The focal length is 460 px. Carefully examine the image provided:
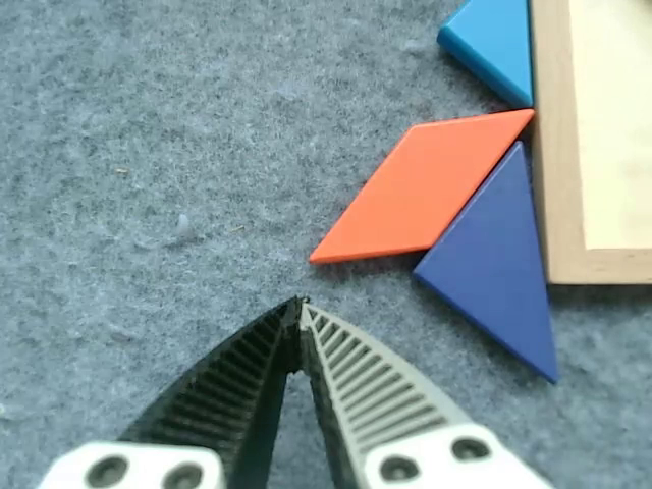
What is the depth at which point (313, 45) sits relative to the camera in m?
0.144

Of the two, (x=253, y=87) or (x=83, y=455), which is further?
(x=253, y=87)

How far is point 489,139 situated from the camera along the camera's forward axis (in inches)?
4.94

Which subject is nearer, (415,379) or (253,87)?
(415,379)

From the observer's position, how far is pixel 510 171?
0.125 m

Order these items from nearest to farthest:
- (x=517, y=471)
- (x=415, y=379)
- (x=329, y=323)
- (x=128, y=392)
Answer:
(x=517, y=471) → (x=415, y=379) → (x=329, y=323) → (x=128, y=392)

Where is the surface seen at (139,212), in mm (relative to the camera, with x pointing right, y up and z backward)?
(-59, 11, -145)

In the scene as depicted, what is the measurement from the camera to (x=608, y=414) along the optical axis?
123mm

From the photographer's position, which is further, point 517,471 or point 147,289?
point 147,289

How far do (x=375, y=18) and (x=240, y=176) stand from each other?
0.064 m

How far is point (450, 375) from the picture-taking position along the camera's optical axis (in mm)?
129

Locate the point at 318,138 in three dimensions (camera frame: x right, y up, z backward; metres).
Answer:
(-0.002, 0.033, -0.140)

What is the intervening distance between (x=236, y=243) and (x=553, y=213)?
0.294ft

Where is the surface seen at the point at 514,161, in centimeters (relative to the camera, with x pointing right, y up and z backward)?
(5.1, 2.3, -12.5)

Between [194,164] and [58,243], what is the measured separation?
0.051 meters

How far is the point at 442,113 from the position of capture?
137mm

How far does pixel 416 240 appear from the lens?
12.5 cm

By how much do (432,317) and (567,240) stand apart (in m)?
0.041

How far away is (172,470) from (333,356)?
0.042 meters

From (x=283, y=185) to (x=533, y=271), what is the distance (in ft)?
0.244

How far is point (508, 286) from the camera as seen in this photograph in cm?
12.1

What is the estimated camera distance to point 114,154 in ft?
0.487

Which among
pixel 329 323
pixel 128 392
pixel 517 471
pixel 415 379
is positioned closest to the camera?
pixel 517 471
